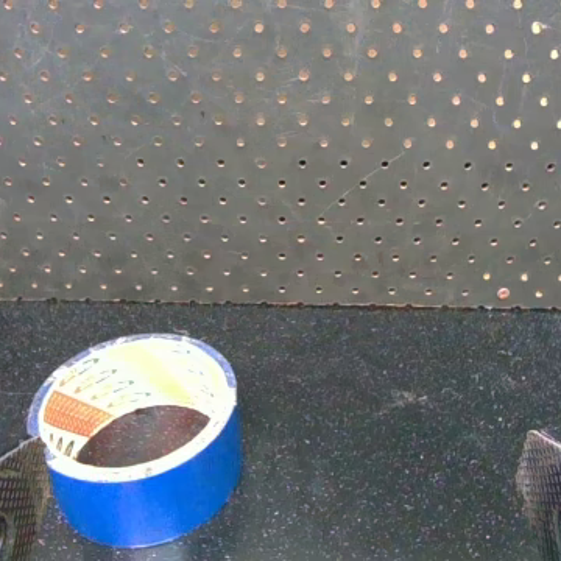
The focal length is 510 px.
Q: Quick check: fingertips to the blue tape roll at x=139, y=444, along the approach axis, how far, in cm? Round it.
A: 12
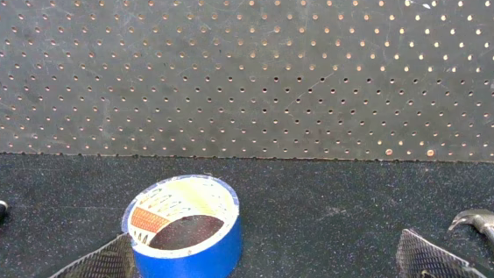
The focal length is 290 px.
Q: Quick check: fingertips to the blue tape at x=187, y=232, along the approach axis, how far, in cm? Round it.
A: 13
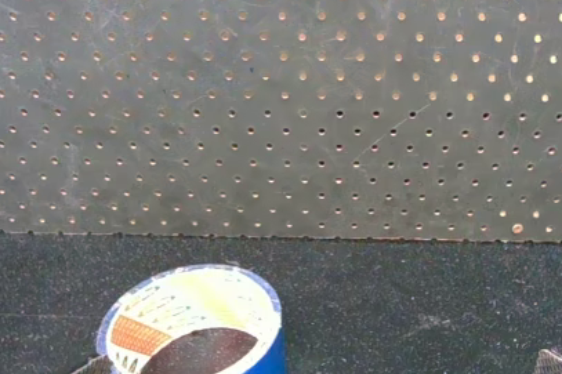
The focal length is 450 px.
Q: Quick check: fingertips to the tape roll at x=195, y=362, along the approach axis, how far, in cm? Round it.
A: 12
